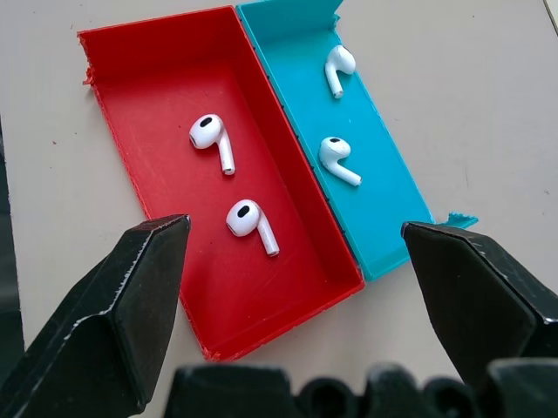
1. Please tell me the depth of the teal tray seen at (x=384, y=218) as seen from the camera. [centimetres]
Estimated at 19.1 cm.
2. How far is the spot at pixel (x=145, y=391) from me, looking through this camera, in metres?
0.066 m.
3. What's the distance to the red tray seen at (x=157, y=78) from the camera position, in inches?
It's 6.9 in away.
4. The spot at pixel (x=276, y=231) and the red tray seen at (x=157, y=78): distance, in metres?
They're about 0.099 m apart.
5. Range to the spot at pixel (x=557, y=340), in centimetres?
I'd estimate 5.9 cm.
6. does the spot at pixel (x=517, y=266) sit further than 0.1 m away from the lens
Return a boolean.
False
